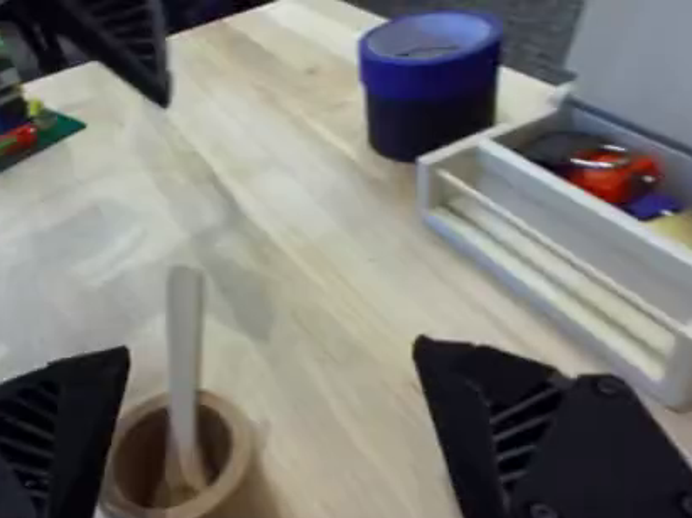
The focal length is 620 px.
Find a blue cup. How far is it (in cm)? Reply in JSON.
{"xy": [429, 83], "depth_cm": 39.6}
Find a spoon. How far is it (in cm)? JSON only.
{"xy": [183, 380], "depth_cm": 22.7}
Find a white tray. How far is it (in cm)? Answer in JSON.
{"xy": [598, 237], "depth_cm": 30.3}
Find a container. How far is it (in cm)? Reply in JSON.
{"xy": [171, 459], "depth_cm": 23.9}
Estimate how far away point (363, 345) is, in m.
0.32
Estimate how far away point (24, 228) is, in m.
0.47
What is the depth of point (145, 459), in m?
0.23
